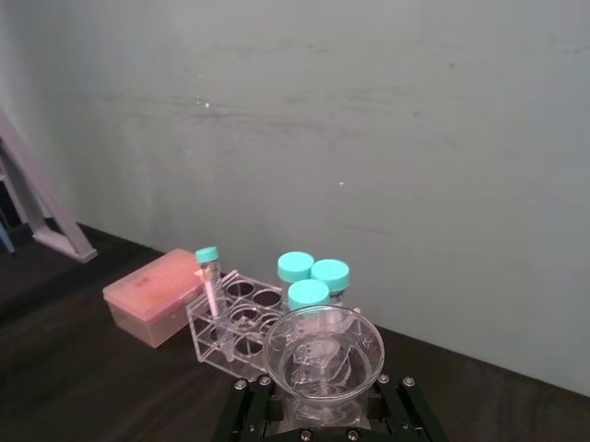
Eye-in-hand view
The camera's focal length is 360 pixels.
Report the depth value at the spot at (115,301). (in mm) In camera coordinates, the spot at (115,301) has a depth of 421 mm.
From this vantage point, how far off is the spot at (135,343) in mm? Measured from the camera, the spot at (135,343) is 423 mm away.
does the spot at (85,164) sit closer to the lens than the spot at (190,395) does no
